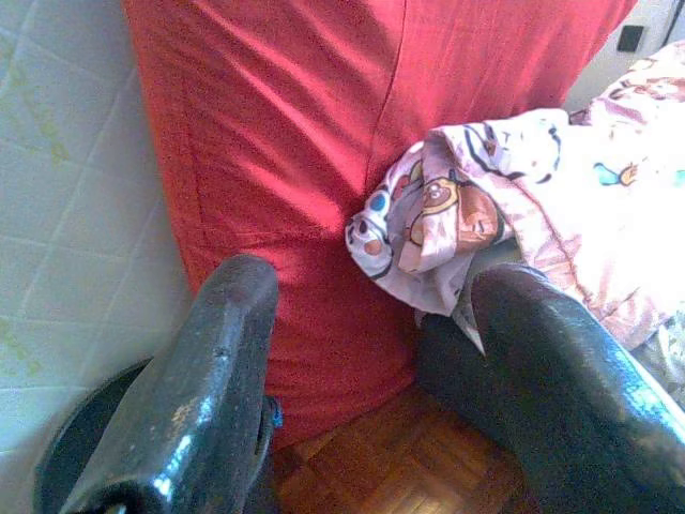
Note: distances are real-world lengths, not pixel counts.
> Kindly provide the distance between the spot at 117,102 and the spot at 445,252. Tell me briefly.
Somewhere around 0.457 m.
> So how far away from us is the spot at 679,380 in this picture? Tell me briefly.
0.489 m, roughly.
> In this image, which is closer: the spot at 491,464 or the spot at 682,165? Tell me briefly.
It looks like the spot at 682,165 is nearer.
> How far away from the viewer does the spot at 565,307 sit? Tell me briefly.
Looks like 0.072 m.
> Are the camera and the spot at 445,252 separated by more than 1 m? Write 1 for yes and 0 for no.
0
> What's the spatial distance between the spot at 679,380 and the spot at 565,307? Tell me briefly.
I get 0.559 m.
